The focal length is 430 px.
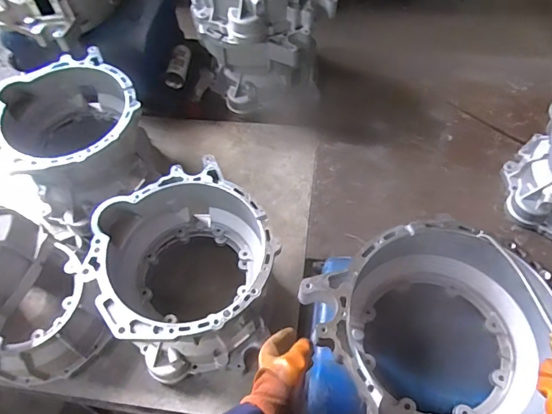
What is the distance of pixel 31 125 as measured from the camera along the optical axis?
42.29 inches

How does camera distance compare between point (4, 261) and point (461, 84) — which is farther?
point (461, 84)

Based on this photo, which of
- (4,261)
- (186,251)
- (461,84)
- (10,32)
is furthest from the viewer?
(461,84)

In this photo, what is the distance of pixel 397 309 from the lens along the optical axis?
75.2cm

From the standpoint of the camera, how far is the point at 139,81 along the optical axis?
4.088 feet

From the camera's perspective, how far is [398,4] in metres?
2.513

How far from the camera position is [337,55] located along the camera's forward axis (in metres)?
1.386

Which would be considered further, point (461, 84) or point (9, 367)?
point (461, 84)

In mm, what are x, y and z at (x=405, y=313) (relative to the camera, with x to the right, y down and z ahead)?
(225, 189, 748)

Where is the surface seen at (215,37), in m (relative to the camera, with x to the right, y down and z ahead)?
(-0.156, -0.429, 1.137)

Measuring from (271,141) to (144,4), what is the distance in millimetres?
524

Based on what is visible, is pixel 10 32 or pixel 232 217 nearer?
pixel 232 217

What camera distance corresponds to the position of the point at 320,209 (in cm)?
113.3

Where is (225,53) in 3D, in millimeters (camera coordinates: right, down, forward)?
(-136, -403, 1182)

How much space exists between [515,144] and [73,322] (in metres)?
1.203

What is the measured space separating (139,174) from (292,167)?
41.0 cm

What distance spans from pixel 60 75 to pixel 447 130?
3.414ft

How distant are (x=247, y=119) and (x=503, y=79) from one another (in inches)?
31.86

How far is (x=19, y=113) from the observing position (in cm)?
103.2

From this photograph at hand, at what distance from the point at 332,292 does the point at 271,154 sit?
0.682 metres

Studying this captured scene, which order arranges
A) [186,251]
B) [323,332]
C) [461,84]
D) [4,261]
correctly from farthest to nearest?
[461,84] > [186,251] > [4,261] > [323,332]

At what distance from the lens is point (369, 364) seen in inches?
26.11

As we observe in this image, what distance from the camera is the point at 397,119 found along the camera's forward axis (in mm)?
1234
